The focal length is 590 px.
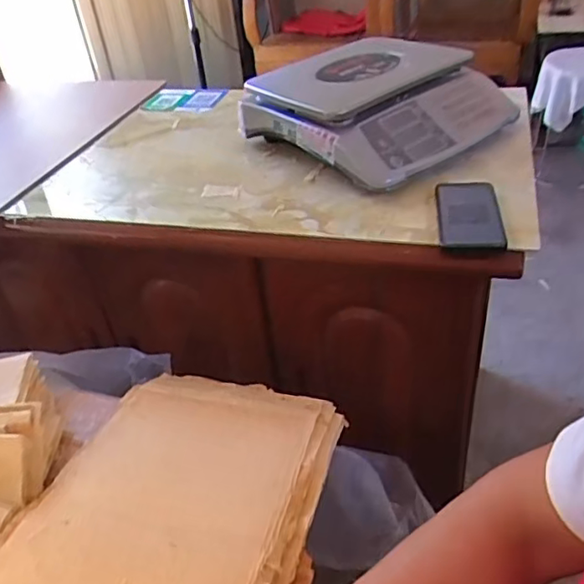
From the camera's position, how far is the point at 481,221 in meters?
0.738

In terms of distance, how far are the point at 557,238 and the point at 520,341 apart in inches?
18.01

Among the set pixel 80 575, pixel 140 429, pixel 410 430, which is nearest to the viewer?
pixel 80 575

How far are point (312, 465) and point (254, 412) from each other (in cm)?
11.2

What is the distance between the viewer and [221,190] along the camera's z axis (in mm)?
915

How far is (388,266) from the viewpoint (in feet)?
2.551

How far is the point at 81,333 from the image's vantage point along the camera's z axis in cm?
111.6

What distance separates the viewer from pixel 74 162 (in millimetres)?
1051

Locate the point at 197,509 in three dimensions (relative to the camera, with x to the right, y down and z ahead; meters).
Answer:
(-0.103, 0.236, 0.637)

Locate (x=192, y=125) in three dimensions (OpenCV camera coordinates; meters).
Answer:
(-0.200, -0.332, 1.175)

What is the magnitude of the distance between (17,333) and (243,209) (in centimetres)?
59.7

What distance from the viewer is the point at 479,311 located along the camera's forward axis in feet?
2.643

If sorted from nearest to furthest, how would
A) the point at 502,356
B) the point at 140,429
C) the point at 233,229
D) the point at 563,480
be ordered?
the point at 563,480 → the point at 140,429 → the point at 233,229 → the point at 502,356

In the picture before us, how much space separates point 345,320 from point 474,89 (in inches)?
17.09

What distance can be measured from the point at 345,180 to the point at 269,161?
177 mm

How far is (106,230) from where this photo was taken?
2.899 ft

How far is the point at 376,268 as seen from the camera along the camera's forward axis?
2.597ft

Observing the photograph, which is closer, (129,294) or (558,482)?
(558,482)

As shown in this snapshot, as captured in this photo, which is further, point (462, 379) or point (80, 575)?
point (462, 379)

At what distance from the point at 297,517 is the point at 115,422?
10.45 inches

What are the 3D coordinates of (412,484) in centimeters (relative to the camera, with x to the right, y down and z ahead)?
(19.7, 31.4, 96.0)

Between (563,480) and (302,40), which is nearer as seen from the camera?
(563,480)

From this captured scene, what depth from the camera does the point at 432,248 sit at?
73.6 cm
